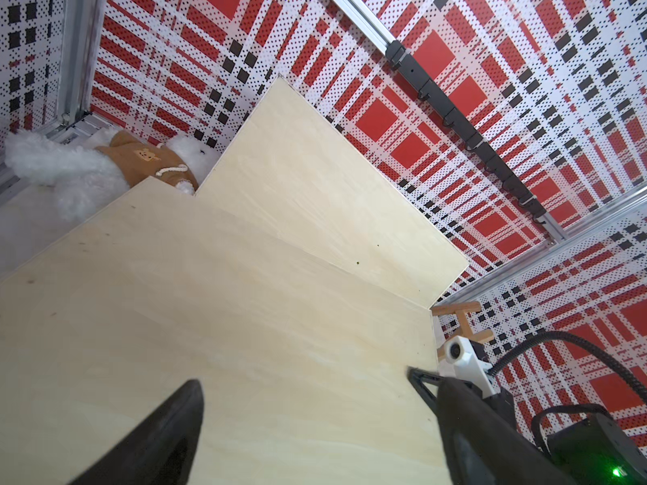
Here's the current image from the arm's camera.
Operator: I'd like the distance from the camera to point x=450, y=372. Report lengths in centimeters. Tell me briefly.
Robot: Approximately 41.6 cm.
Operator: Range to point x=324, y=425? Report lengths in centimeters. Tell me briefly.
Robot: Estimated at 25.1 cm.
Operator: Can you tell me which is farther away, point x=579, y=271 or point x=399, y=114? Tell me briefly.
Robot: My answer is point x=579, y=271.
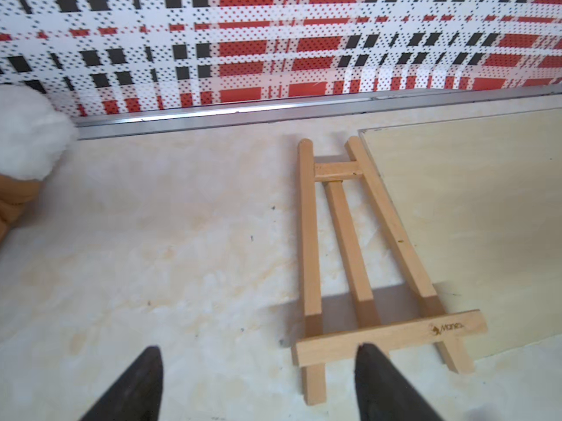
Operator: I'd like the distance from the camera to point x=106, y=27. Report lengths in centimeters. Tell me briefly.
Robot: Approximately 31.5 cm.
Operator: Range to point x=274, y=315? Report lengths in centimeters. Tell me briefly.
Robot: Estimated at 32.0 cm.
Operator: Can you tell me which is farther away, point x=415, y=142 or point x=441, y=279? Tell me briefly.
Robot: My answer is point x=415, y=142.
